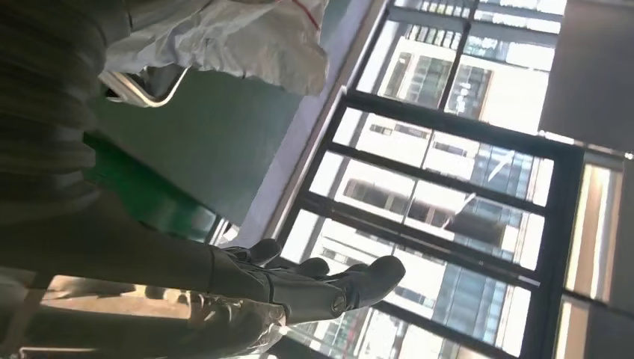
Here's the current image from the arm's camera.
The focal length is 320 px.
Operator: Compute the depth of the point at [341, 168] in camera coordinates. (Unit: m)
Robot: Roughly 2.59 meters from the viewpoint.
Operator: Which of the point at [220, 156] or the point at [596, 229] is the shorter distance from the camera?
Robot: It looks like the point at [220, 156] is nearer.
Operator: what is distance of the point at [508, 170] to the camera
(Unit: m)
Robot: That's 2.29 meters.
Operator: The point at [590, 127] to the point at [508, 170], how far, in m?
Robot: It's about 0.54 meters.
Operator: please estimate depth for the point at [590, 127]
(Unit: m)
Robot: The depth is 2.10 meters.
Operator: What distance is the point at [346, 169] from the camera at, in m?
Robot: The camera is 2.59 meters from the point at [346, 169].
